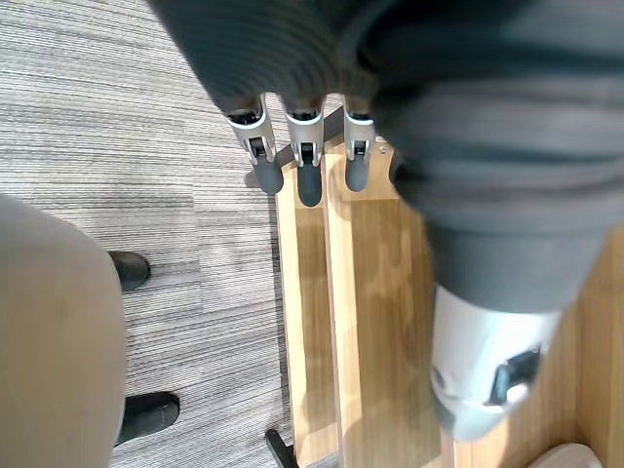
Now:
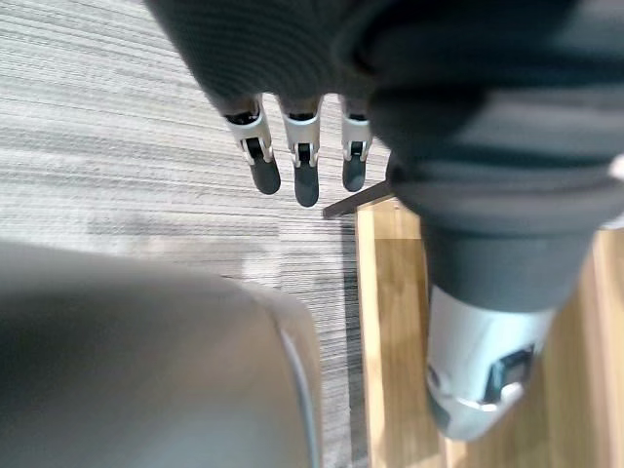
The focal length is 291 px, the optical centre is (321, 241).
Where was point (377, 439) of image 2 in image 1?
[299, 403]
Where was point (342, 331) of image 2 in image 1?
[272, 301]
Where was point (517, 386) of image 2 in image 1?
on the gripper
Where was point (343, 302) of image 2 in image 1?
[273, 273]
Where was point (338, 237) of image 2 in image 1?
[266, 206]
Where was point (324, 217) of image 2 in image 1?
[246, 185]
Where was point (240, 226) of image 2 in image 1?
[145, 197]
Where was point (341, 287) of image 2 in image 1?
[271, 257]
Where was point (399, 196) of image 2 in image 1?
on the gripper
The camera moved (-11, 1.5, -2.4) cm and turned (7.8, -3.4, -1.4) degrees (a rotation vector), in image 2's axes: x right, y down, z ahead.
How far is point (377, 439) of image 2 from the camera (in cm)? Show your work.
Match in image 1: (299, 403)
Lens distortion: small
Without the rotation = (299, 403) rotated by (-7.8, 3.4, 1.4) degrees = (310, 458)
Disparity in x = 310 - 377 = -67 px
Pixels from centre = 310 - 321 = -11 px
Depth = (focal length * move right - pixels from centre * move ahead) / disparity = (291 * (-11) - (-11) * (-2.4)) / (-67) = (-3201 - 26.4) / (-67) = -3227.4 / (-67) = 48.2 cm
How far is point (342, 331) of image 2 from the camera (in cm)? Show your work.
Match in image 1: (272, 301)
Lens distortion: small
Without the rotation = (272, 301) rotated by (-7.8, 3.4, 1.4) degrees = (286, 342)
Disparity in x = 286 - 342 = -56 px
Pixels from centre = 286 - 321 = -35 px
Depth = (focal length * move right - pixels from centre * move ahead) / disparity = (291 * (-11) - (-35) * (-2.4)) / (-56) = (-3201 - 84) / (-56) = -3285 / (-56) = 58.7 cm
